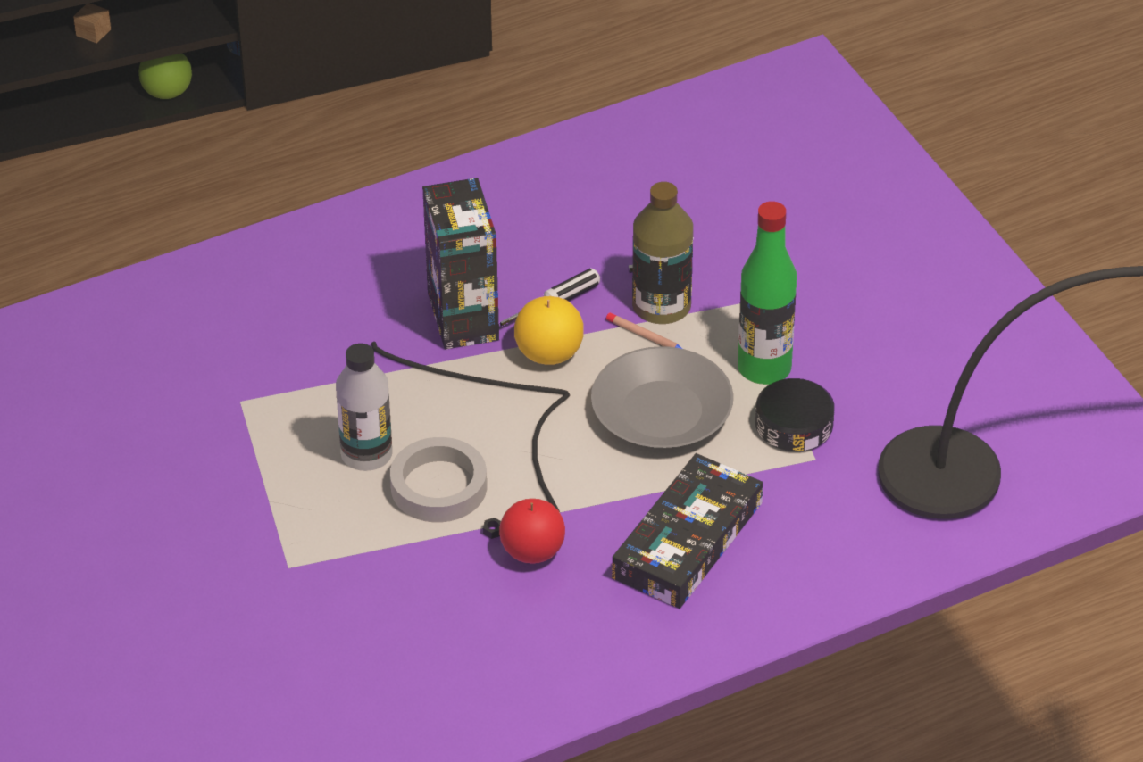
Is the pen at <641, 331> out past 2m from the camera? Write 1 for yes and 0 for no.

1

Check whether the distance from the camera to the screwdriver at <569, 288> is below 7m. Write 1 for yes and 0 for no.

1

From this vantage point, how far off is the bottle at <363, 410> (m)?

3.60m.

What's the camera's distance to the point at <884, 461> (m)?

3.64m.

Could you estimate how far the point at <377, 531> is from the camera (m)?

3.60m.

